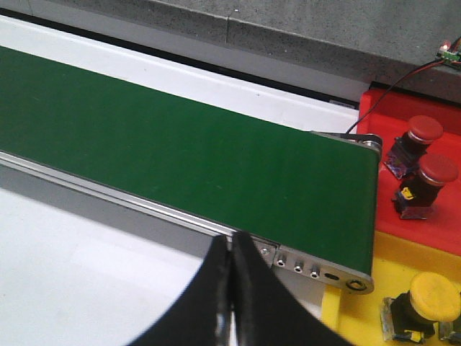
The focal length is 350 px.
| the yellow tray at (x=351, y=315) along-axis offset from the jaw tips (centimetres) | 16.7 |
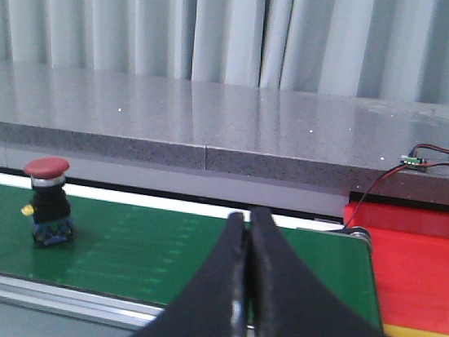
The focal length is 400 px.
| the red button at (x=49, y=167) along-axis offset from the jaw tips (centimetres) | 23.3 |
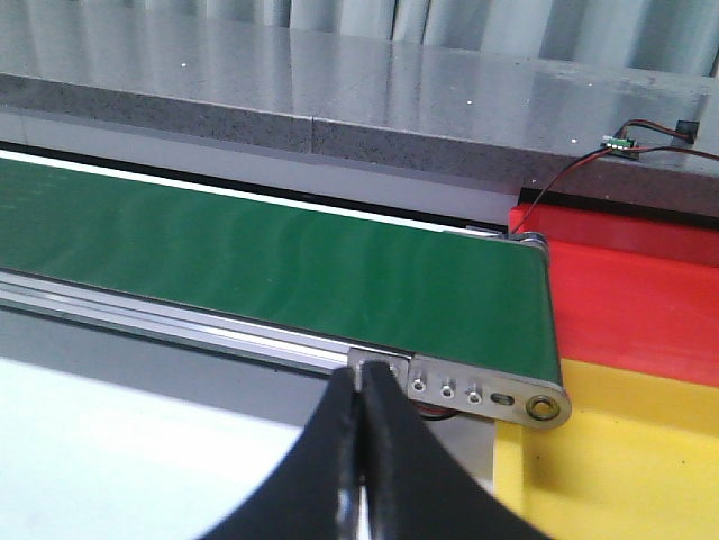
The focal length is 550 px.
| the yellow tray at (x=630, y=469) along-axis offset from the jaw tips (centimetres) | 16.1 |
